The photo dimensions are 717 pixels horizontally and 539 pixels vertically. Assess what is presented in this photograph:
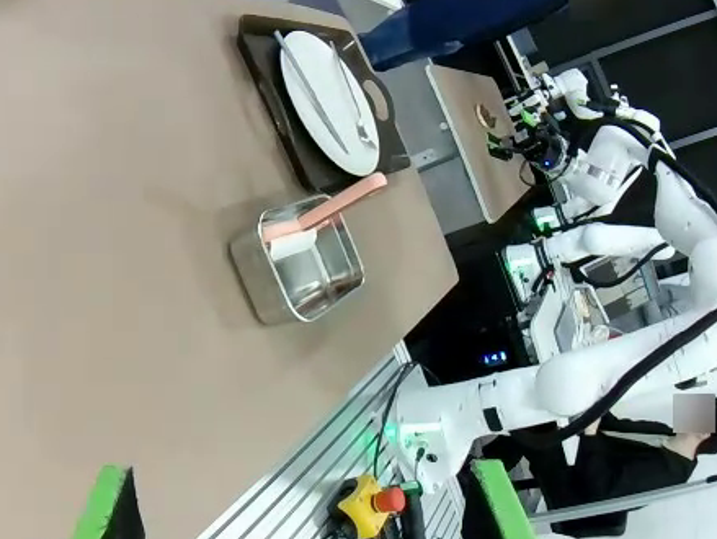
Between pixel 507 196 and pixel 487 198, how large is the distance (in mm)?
290

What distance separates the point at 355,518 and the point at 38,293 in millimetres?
623

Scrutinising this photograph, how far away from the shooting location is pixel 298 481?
2.753 ft

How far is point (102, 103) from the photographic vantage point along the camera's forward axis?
533mm

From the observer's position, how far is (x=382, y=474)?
3.393 ft

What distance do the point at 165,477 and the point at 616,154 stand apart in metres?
1.055

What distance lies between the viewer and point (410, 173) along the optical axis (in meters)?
1.171

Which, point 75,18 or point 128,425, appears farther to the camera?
point 75,18

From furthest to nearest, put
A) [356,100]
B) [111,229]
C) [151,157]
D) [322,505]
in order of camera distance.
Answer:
[356,100], [322,505], [151,157], [111,229]

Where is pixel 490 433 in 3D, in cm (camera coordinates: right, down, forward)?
(25.2, 30.2, 106.4)

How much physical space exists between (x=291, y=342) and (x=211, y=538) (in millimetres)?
267

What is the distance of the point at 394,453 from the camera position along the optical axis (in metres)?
1.076

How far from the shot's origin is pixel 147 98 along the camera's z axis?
594 millimetres

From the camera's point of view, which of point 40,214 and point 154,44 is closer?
point 40,214

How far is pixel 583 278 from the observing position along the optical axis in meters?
2.930

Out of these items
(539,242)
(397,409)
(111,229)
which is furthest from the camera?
(539,242)

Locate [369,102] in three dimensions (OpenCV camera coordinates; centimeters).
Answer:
(2.6, -31.8, 110.0)

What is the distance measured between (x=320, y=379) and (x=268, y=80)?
418 mm

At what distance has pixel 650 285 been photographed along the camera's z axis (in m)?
2.898

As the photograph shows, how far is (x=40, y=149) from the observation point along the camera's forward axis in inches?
17.88

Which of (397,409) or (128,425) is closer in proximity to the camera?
(128,425)

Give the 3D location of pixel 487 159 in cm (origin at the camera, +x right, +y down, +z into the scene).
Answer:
(51.3, -43.7, 229.0)

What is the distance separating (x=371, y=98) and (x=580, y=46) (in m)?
3.244
